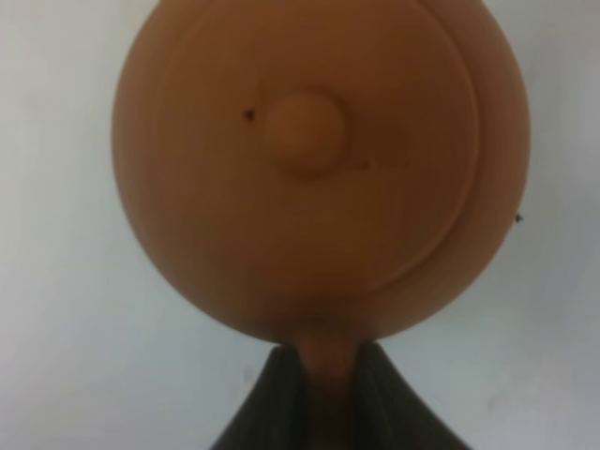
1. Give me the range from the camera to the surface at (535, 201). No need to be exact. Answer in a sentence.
The surface at (535, 201) has a depth from the camera of 214 mm.
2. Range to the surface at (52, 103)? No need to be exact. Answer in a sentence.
Relative to the camera, the surface at (52, 103) sits at a depth of 208 mm.
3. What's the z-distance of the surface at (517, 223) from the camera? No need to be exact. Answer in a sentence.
Looking through the camera, the surface at (517, 223) is about 215 mm away.
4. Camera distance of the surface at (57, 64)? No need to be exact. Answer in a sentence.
Seen from the camera, the surface at (57, 64) lies at a depth of 206 mm.
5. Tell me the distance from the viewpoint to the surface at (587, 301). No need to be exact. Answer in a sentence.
In camera coordinates, the surface at (587, 301) has a depth of 217 mm.
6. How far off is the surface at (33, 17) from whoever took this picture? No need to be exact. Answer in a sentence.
Looking through the camera, the surface at (33, 17) is about 205 mm away.
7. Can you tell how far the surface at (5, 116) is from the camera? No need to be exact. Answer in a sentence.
The surface at (5, 116) is at a depth of 210 mm.
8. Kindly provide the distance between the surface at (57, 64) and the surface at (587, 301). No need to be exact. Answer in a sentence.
The actual distance between the surface at (57, 64) and the surface at (587, 301) is close to 213 mm.
